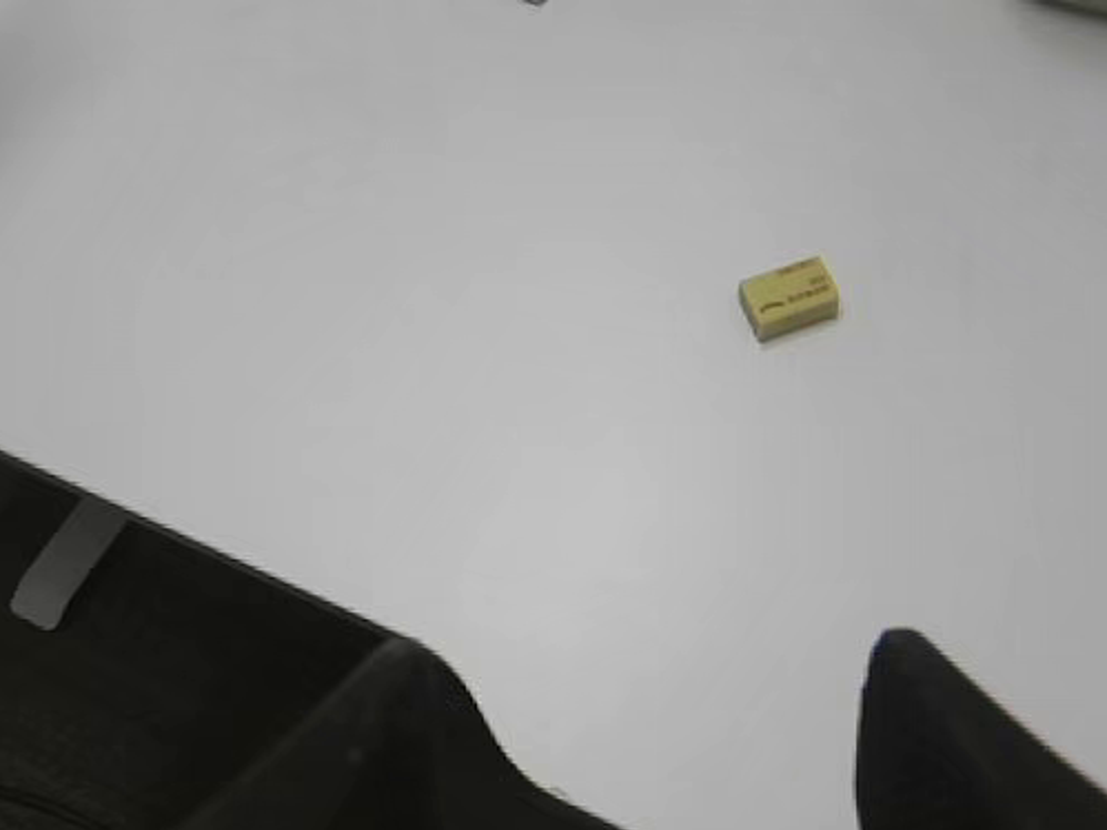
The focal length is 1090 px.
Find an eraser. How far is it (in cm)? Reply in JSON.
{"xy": [795, 298], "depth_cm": 38.7}
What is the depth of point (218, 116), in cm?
45.4
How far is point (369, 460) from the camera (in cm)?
37.9
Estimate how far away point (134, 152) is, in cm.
44.7
